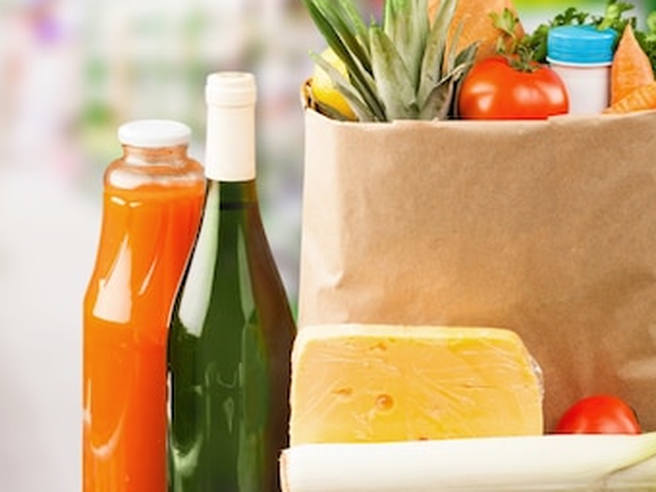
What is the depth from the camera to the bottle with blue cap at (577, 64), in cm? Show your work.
Opposite edges: (581, 24), (581, 114)
True span parallel to the image plane ≈ 6.6 cm
Span in pixels = 114 - 24 = 90 px
Focal length ≈ 1250 px
Depth = focal length × true span / span in pixels = 1250 × 6.6 / 90 = 91.7 cm
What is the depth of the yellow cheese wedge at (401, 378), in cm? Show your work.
Opposite edges: (290, 385), (543, 385)
True span parallel to the image plane ≈ 16.9 cm
Span in pixels = 543 - 290 = 253 px
Depth = focal length × true span / span in pixels = 1250 × 16.9 / 253 = 83.5 cm
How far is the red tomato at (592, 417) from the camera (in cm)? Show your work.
Opposite edges: (555, 427), (641, 427)
True span parallel to the image plane ≈ 5.8 cm
Span in pixels = 641 - 555 = 86 px
Depth = focal length × true span / span in pixels = 1250 × 5.8 / 86 = 84.3 cm
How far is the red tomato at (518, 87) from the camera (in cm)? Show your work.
Opposite edges: (458, 90), (566, 91)
True span parallel to the image plane ≈ 7.6 cm
Span in pixels = √((566 - 458)² + (91 - 90)²) = 108 px
Depth = focal length × true span / span in pixels = 1250 × 7.6 / 108 = 88.0 cm
